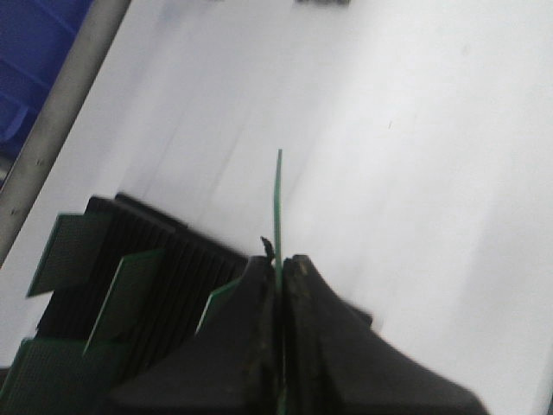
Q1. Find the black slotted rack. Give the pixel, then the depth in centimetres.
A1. column 165, row 260, 33.4 centimeters

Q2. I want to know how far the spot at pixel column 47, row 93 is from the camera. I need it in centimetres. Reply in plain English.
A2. I'd say 45.6 centimeters.

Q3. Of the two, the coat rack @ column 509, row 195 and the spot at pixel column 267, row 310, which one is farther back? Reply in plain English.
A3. No coat rack in view, so I can't say.

